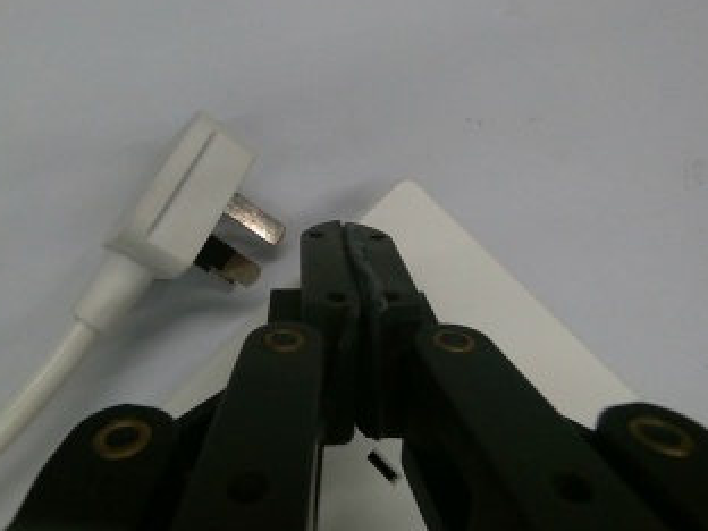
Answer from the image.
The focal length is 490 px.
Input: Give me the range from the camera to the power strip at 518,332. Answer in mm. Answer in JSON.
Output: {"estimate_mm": 122}
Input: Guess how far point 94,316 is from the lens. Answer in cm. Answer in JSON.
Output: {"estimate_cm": 10.3}
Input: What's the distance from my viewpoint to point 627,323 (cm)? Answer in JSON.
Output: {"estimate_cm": 15.9}
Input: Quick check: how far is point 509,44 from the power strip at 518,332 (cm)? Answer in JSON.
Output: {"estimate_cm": 10.8}
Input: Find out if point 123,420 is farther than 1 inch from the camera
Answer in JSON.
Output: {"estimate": true}
